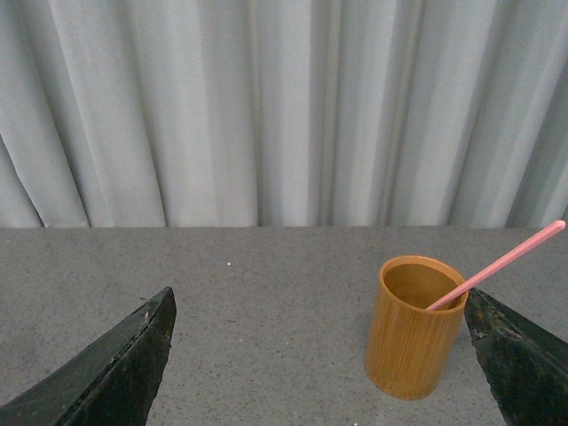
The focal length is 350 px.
front-most of the surface at (x=426, y=290), the surface at (x=301, y=246) ... the surface at (x=426, y=290)
sensor-to-surface at (x=400, y=398) distance ... 36.9 cm
camera proximity the surface at (x=41, y=261) vs the surface at (x=445, y=303) ... the surface at (x=445, y=303)
measured depth of the surface at (x=306, y=131) ... 57.5 cm
